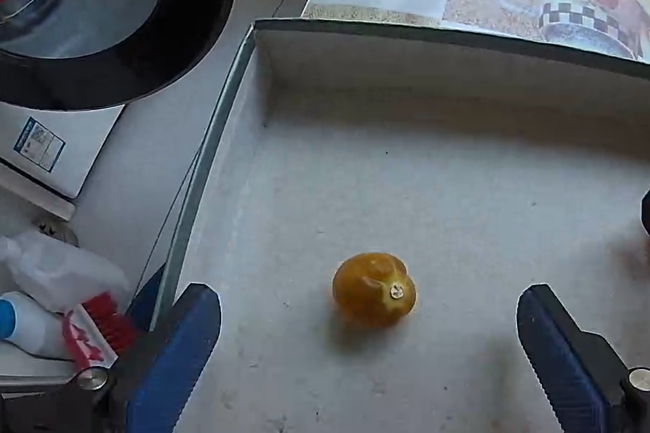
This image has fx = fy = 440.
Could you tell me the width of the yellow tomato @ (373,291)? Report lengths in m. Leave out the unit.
0.02
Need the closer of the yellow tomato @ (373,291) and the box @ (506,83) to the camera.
yellow tomato
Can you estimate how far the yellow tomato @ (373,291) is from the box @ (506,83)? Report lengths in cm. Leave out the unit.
9
